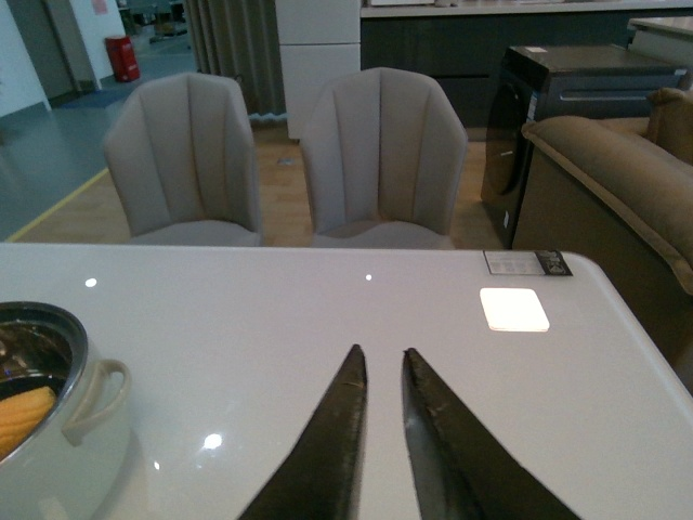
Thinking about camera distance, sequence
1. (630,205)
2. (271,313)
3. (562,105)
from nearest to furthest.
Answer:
(271,313) → (630,205) → (562,105)

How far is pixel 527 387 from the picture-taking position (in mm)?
534

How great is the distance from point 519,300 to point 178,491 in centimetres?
53.0

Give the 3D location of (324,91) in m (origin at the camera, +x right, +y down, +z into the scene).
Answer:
(-0.064, -0.491, 1.216)

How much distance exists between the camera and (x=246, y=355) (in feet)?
1.91

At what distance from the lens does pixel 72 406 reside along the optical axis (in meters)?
0.35

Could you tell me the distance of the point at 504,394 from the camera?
52.4 cm

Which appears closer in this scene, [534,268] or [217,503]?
[217,503]

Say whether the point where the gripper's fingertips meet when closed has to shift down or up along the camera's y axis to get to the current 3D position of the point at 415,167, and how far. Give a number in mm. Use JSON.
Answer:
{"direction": "up", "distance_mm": 316}

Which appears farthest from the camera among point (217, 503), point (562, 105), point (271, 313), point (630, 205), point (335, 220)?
point (562, 105)

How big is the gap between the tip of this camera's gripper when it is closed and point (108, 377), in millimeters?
380

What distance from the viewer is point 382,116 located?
1.26 m

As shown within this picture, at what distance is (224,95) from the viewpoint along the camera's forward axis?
1.23m

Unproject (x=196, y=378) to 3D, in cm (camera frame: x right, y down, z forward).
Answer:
(-19.0, 14.4, 54.4)

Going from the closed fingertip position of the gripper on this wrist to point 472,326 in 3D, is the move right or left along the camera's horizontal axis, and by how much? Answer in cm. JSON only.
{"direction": "right", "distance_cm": 17.4}

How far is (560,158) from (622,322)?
102.7 cm

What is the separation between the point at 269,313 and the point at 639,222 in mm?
955

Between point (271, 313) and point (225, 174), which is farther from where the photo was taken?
point (225, 174)

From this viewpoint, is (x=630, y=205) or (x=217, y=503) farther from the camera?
(x=630, y=205)

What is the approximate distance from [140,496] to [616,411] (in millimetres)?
530

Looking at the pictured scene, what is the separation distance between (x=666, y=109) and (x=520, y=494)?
179.1cm

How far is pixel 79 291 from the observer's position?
2.313 ft

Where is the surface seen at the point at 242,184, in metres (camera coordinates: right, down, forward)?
(-0.324, -0.249, 1.332)

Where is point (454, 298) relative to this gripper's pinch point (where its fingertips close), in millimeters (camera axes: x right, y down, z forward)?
(161, 30, 577)

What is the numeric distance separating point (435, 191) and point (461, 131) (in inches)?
7.28

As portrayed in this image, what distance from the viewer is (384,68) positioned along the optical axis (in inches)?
47.99

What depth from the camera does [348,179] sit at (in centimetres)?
133.6
